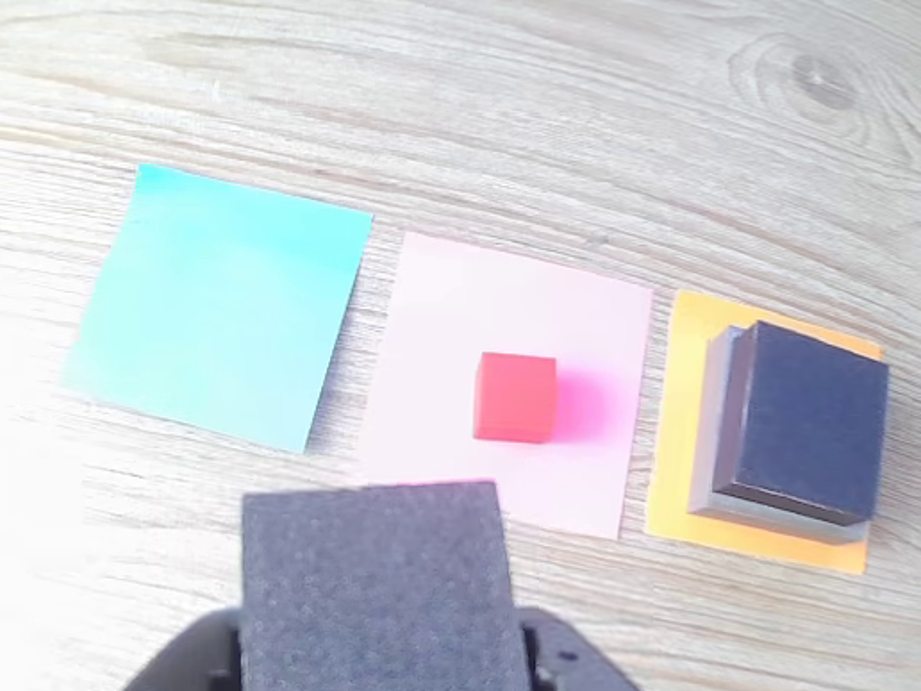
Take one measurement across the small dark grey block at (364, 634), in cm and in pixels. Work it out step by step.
True size ≈ 3.8 cm
Endpoints: (243, 642), (518, 624)
Size in the image = √((518 - 243)² + (642 - 624)²) = 276 px
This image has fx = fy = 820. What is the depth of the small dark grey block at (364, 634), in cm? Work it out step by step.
Distance = focal length · true size / size in the image = 820 · 3.8 / 276 = 11.3 cm
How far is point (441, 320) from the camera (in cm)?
32.9
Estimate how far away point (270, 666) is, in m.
0.105
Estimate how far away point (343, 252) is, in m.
0.331
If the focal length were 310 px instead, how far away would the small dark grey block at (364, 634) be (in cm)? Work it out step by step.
Distance = focal length · true size / size in the image = 310 · 3.8 / 276 = 4.3 cm
